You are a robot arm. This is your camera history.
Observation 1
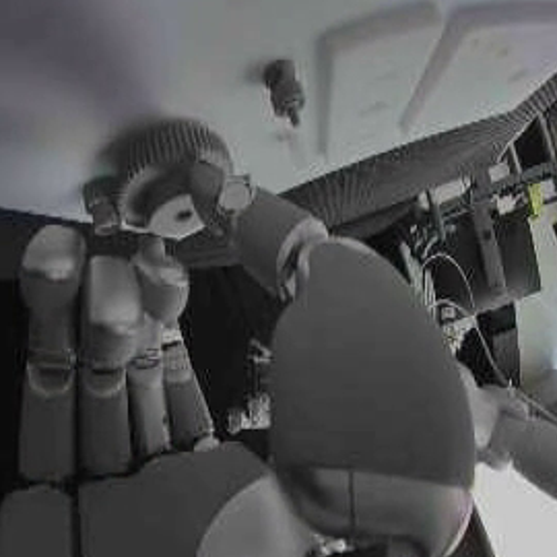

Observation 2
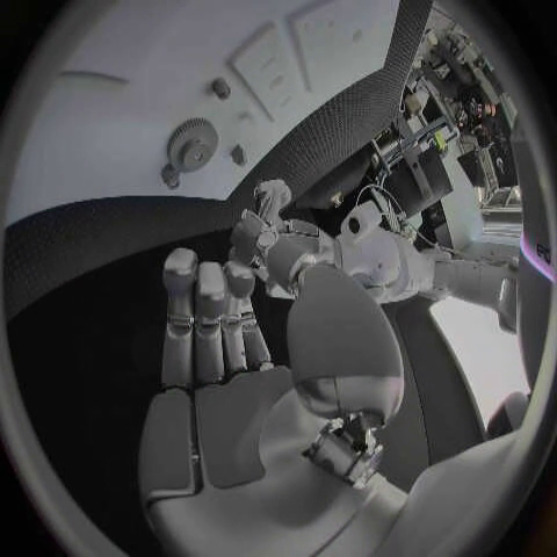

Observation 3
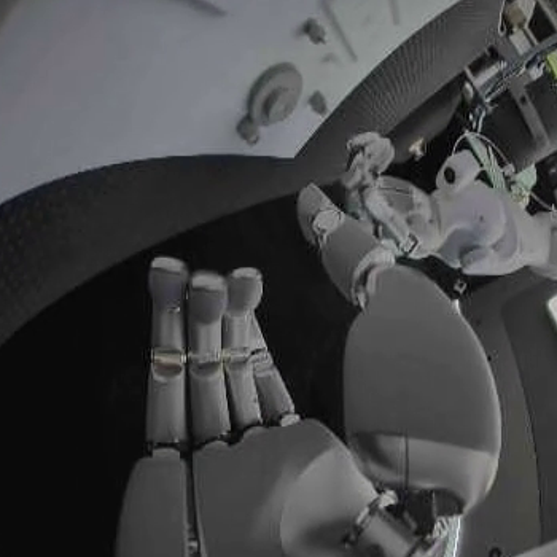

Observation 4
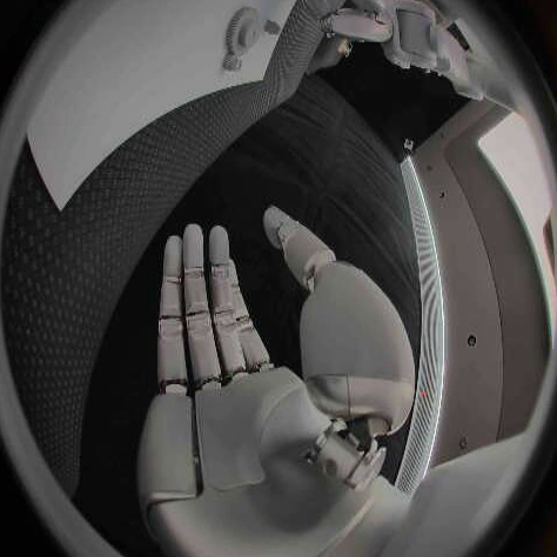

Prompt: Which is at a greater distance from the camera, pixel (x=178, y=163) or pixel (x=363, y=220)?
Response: pixel (x=363, y=220)

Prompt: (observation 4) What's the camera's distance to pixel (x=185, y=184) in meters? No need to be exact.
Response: 0.23

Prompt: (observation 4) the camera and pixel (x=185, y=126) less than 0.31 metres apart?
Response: yes

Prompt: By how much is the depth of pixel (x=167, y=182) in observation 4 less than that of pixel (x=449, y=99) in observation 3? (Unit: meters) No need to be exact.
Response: 0.64

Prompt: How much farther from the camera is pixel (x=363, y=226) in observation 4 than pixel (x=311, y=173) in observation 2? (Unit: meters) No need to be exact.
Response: 0.48

